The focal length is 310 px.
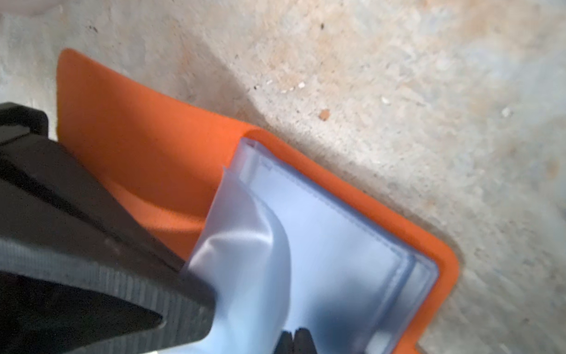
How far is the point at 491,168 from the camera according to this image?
0.07m

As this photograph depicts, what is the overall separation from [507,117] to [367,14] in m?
0.04

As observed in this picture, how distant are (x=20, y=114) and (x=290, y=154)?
0.357 ft

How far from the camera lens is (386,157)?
0.09 m

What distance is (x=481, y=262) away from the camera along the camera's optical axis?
0.08m

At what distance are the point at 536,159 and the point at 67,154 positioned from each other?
0.14m

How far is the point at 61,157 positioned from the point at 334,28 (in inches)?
3.78

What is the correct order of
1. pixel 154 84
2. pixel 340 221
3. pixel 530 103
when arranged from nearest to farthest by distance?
1. pixel 530 103
2. pixel 340 221
3. pixel 154 84

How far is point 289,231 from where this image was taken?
0.10 meters

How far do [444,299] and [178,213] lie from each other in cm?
10.1

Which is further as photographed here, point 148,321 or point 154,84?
point 154,84

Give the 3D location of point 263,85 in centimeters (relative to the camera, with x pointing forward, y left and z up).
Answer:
(10.9, 0.7, 3.0)

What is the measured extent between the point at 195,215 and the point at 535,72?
0.381ft

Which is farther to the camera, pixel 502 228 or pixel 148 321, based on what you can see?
pixel 148 321

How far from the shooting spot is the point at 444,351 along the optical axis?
8.5 centimetres

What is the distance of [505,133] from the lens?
2.81 inches

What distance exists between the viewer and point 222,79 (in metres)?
0.12

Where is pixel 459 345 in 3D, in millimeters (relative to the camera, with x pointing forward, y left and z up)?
(83, -47, -42)

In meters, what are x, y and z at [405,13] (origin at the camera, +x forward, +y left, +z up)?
(0.080, -0.032, 0.040)

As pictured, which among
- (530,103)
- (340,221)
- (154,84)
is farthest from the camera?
(154,84)

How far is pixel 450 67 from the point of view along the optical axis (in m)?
0.08

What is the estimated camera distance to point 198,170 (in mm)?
123

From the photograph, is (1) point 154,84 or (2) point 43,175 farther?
(1) point 154,84
